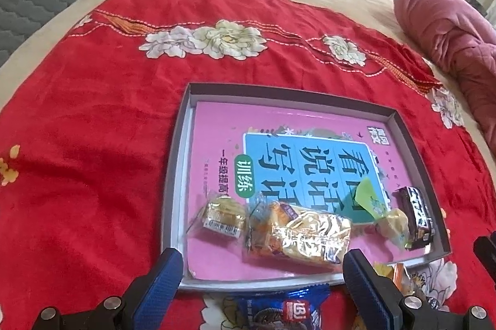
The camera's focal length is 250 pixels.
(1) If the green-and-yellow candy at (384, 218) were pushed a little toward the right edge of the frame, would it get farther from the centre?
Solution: yes
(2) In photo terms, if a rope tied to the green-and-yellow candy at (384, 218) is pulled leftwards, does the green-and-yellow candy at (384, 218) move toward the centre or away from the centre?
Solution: toward the centre
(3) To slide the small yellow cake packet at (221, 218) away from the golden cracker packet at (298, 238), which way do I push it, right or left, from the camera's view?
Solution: left
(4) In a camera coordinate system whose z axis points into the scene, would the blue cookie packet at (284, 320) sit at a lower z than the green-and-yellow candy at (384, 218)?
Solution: yes
